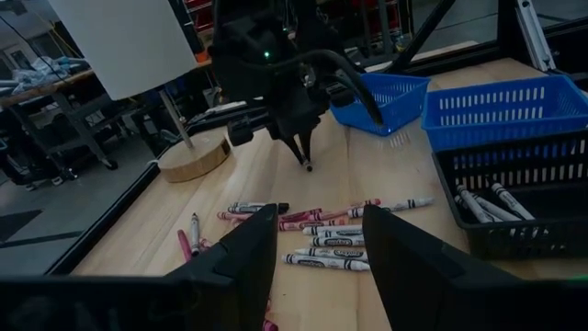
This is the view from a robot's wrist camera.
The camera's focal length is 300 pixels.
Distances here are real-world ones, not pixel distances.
distance the point at (345, 268) and the point at (553, 222) Answer: 16.0 cm
How far is the point at (553, 222) from me, looking through this camera? Answer: 20.3 cm
Compute the depth of the point at (345, 124) in camera coordinates. Answer: 53.8 cm
What is the depth value of the point at (345, 268)? Answer: 27.6 cm
